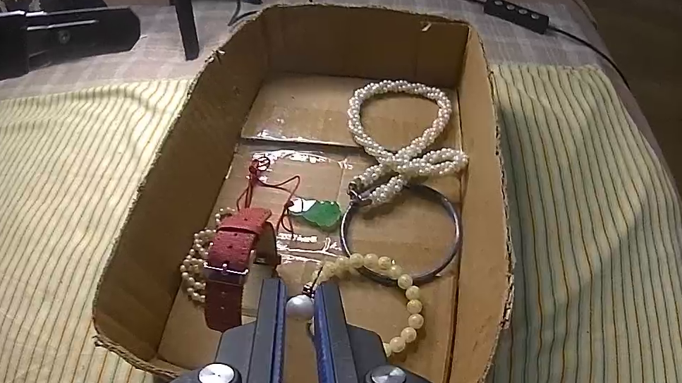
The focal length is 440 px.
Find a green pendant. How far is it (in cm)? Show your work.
Position in the image: (321, 214)
Edge pixels: (289, 213), (342, 216)
Size in the image = sqrt((342 - 289)^2 + (216 - 213)^2) = 53 px
True size ≈ 3.2 cm
Distance = focal length * true size / size in the image = 440 * 3.2 / 53 = 26.6 cm
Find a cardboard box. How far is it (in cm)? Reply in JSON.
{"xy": [274, 92], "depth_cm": 33.2}
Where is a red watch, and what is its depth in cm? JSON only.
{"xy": [247, 233], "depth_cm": 19.0}
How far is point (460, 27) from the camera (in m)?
0.276
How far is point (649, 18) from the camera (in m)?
0.982
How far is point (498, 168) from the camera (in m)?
0.198
